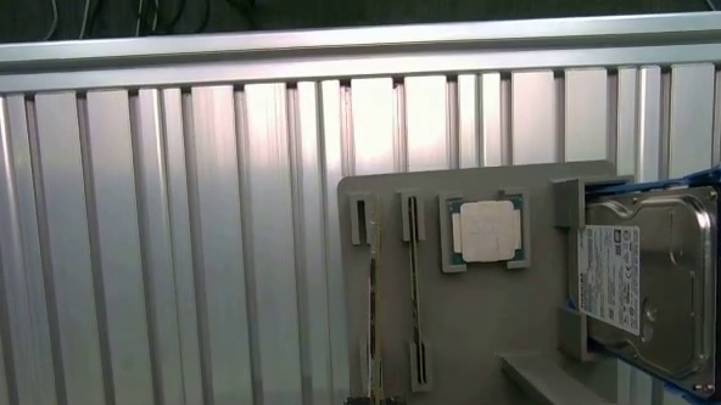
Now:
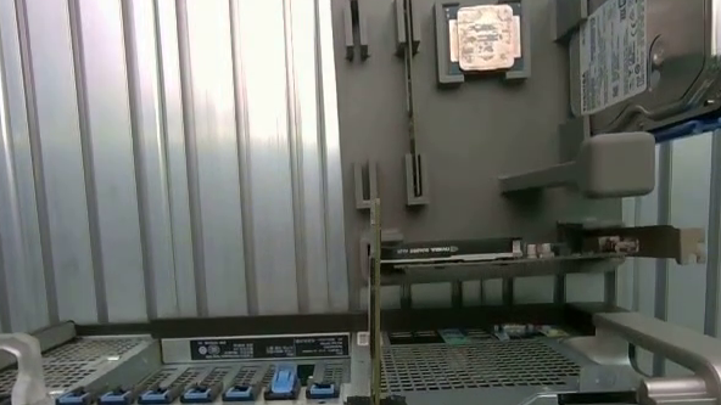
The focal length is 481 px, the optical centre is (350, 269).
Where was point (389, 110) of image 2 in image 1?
[393, 293]
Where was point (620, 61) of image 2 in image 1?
[616, 290]
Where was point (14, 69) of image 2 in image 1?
[32, 248]
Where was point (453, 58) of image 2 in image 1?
[456, 250]
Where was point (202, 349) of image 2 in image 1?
out of view
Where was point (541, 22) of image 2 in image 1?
[541, 210]
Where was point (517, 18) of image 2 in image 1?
[517, 212]
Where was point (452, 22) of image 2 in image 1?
[455, 216]
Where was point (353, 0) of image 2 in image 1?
[360, 202]
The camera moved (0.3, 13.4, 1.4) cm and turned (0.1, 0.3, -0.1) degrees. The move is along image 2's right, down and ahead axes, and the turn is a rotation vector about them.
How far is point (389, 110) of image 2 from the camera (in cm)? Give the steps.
Match in image 1: (393, 293)
Lens distortion: small
With the camera's turn undone = (393, 293) rotated by (-0.1, -0.3, 0.1) degrees = (390, 294)
Disparity in y = 294 - 110 = 184 px
Pixels from centre = 294 - 269 = 25 px
Depth = (focal length · move down - pixels from centre · move ahead) / disparity = (481 · 13.4 - 25 · 1.4) / 184 = (6445.4 - 35) / 184 = 6410.4 / 184 = 34.8 cm
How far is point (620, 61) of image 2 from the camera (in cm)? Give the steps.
Match in image 1: (616, 290)
Lens distortion: small
With the camera's turn undone = (616, 290) rotated by (-0.1, -0.3, 0.1) degrees = (613, 291)
Disparity in y = 291 - 61 = 230 px
Pixels from centre = 291 - 269 = 22 px
Depth = (focal length · move down - pixels from centre · move ahead) / disparity = (481 · 13.4 - 22 · 1.4) / 230 = (6445.4 - 30.8) / 230 = 6414.6 / 230 = 27.9 cm
